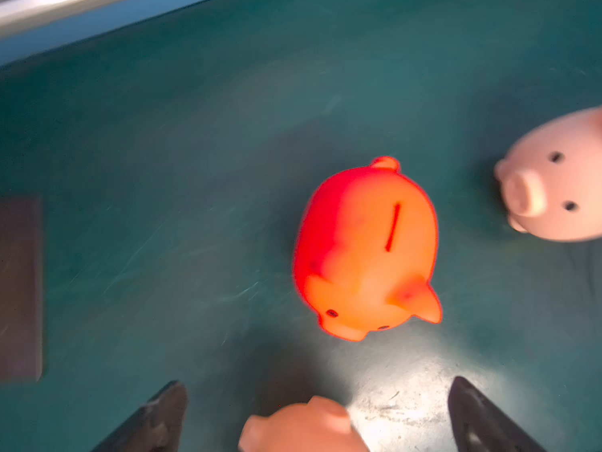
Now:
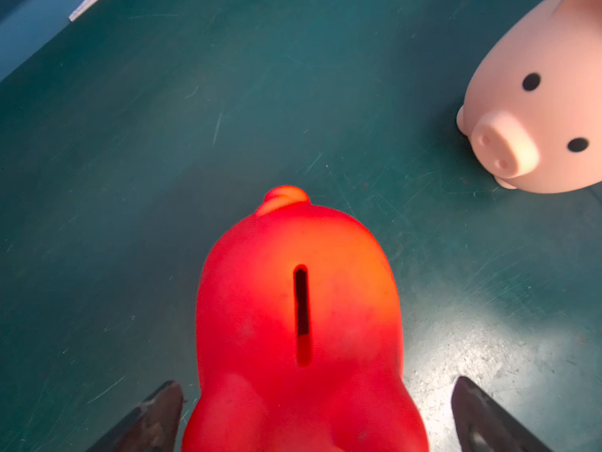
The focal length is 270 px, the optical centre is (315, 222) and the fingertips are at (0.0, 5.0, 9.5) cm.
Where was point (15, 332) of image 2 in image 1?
[146, 185]
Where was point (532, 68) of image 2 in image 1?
[558, 149]
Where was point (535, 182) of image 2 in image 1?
[536, 225]
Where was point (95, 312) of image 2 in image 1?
[207, 195]
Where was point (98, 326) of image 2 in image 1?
[206, 205]
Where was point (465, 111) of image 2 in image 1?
[504, 162]
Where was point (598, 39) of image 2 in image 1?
[600, 146]
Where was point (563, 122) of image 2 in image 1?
[567, 189]
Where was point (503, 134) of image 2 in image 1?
[528, 183]
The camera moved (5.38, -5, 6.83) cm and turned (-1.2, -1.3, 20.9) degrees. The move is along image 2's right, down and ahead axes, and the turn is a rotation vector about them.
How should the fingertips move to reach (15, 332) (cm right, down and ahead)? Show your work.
In image 1: (146, 185)
Lens distortion: small
Corrected for the turn = (146, 185) rotated by (1.2, 1.3, -20.9) degrees = (151, 241)
Parallax in x = 151 - 15 = 136 px
Pixels from centre = 151 - 315 = -164 px
Depth = (focal length * move right - pixels from centre * move ahead) / parallax = (270 * 5.38 - (-164) * 6.83) / 136 = (1452.6 - (-1120.12)) / 136 = 2572.72 / 136 = 18.9 cm
Right of the camera ~ -21.2 cm
Down from the camera ~ 7.2 cm
From the fingertips = (right, down, depth) - fingertips = (-21.2, 7.2, 18.9) - (0.0, 5.0, 9.5) = (-21.2, 2.2, 9.4) cm
Between the fingers? no
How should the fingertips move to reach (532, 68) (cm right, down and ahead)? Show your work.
In image 1: (558, 149)
Lens distortion: small, but non-square pixels can throw off triangulation
Depth ~ 13.5 cm
Right of the camera ~ 10.9 cm
Down from the camera ~ -7.3 cm
From the fingertips = (right, down, depth) - fingertips = (10.9, -7.3, 13.5) - (0.0, 5.0, 9.5) = (10.9, -12.3, 4.0) cm
Between the fingers? no
